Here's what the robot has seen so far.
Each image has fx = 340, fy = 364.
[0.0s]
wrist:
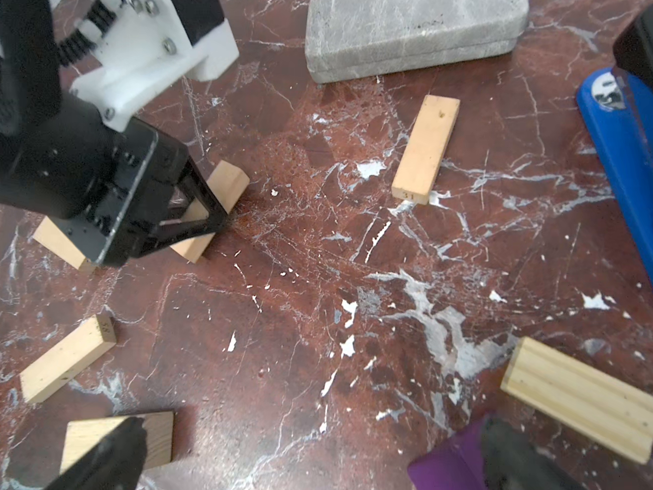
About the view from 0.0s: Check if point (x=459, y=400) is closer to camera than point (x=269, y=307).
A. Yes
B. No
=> A
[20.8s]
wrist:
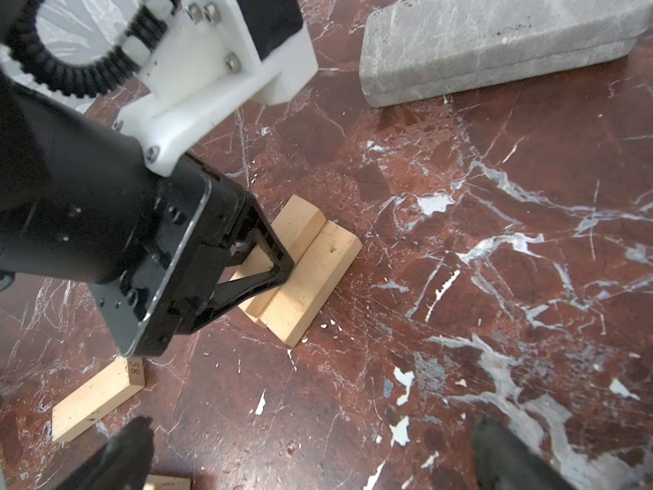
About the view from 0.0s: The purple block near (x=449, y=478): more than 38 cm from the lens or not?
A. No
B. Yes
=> A
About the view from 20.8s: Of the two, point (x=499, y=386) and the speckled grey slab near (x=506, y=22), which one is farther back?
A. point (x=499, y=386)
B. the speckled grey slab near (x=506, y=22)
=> B
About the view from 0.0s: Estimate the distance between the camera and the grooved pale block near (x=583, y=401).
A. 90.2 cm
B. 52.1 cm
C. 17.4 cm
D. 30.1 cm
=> C
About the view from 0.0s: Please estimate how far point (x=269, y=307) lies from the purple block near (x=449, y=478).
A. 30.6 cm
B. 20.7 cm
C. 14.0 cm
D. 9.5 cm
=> C
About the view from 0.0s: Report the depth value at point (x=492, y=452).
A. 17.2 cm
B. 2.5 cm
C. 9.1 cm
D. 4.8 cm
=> C
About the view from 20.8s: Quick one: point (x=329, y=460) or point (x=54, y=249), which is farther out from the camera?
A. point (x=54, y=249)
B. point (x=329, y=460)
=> B
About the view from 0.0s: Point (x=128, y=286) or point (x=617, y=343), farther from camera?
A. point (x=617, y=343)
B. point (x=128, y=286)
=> B
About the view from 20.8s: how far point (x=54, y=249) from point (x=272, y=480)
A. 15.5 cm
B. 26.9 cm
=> A
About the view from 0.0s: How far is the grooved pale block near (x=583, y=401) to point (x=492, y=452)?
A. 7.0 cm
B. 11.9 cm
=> B
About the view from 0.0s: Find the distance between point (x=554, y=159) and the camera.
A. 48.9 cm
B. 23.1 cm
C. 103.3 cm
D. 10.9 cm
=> B
